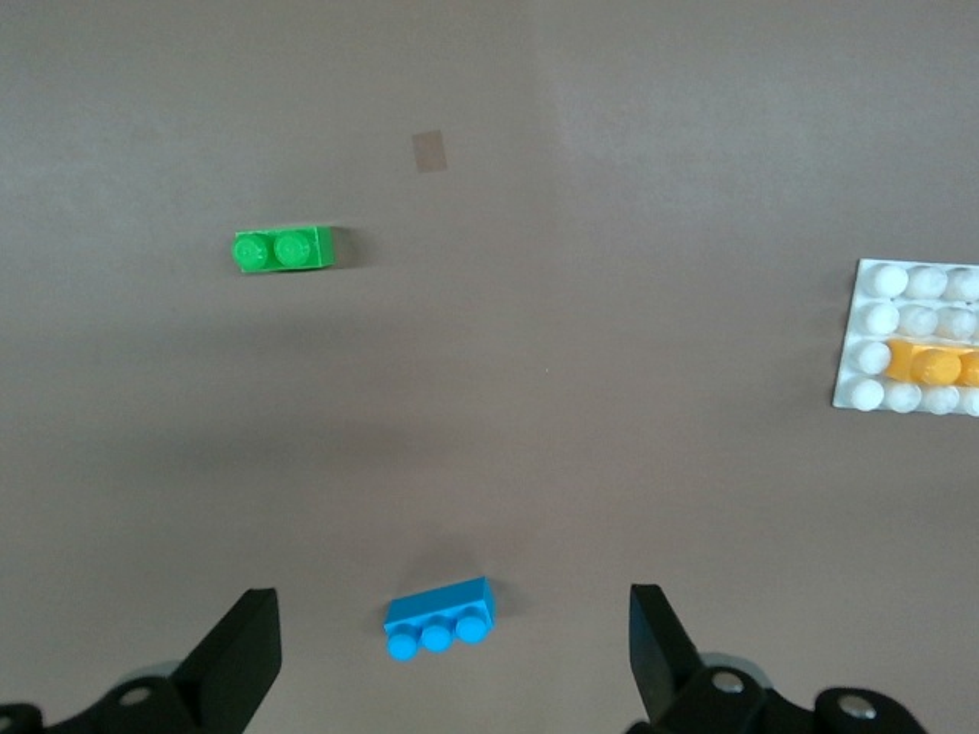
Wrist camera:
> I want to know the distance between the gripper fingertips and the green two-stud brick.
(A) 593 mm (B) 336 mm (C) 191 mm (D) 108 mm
B
